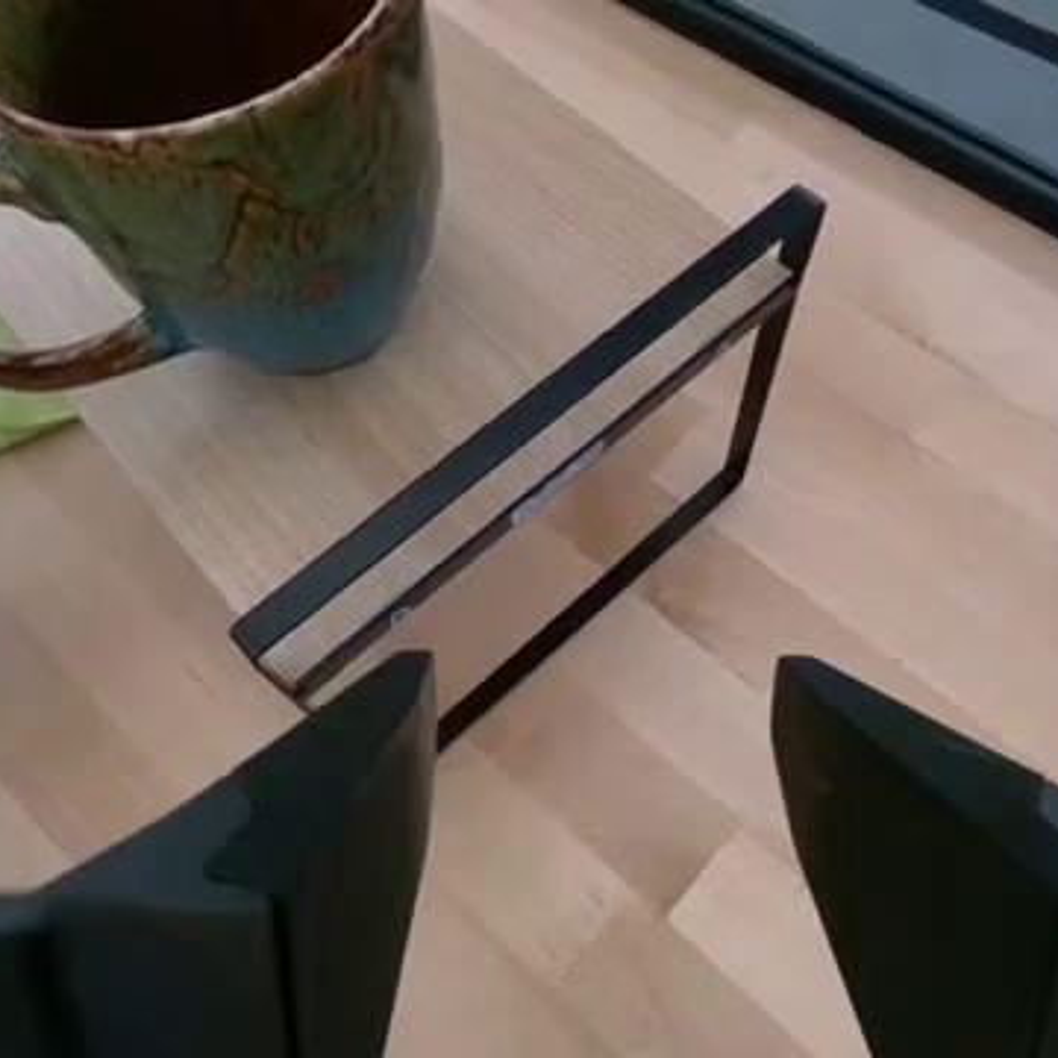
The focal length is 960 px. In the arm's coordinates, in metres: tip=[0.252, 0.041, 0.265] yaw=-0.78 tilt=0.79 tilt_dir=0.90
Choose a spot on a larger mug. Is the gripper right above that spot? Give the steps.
Larger mug: at (195, 177)
Where the gripper would land: (639, 880)
Offset right in the picture ≈ -0.083 m
Offset up in the picture ≈ 0.115 m
Picture right, in the arm's axes = (cos(yaw), sin(yaw)) = (cos(-0.78), sin(-0.78)) = (0.711, -0.703)
Picture up, in the arm's axes = (-sin(yaw), cos(yaw)) = (0.703, 0.711)
Move = offset right × picture right + offset up × picture up = -0.083 × (0.711, -0.703) + 0.115 × (0.703, 0.711) = (0.022, 0.140) m
Target = tip + move = (0.252, 0.041) + (0.022, 0.140) = (0.274, 0.181) m
Distance to move = √(0.022² + 0.140²) = 0.142 m
Lined up (within 0.02 m)? 0.142 ≥ 0.02, so no
